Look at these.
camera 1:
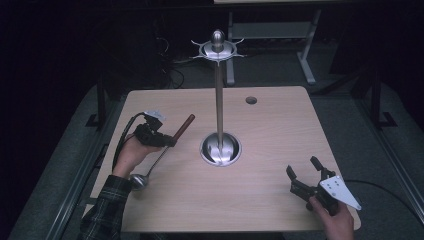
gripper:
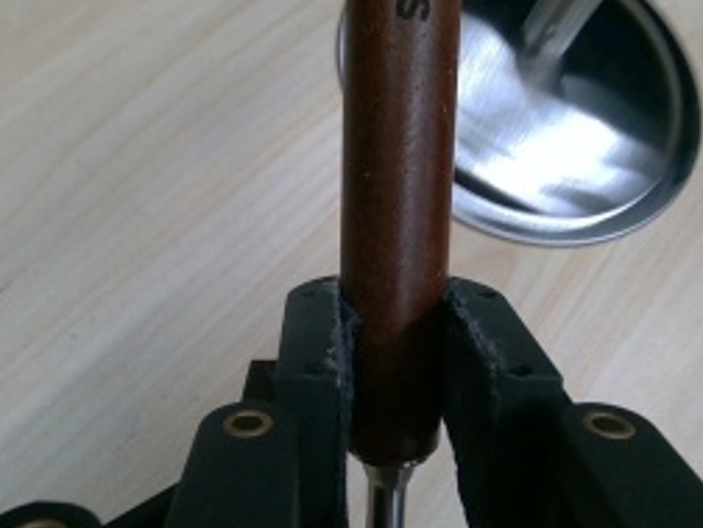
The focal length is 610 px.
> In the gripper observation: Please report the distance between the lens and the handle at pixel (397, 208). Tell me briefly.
Around 0.092 m.
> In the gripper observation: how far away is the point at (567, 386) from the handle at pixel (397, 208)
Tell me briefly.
0.135 m or so.
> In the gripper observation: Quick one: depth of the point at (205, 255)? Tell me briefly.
Roughly 0.196 m from the viewpoint.
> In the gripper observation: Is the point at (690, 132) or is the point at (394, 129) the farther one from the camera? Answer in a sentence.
The point at (690, 132) is further away.
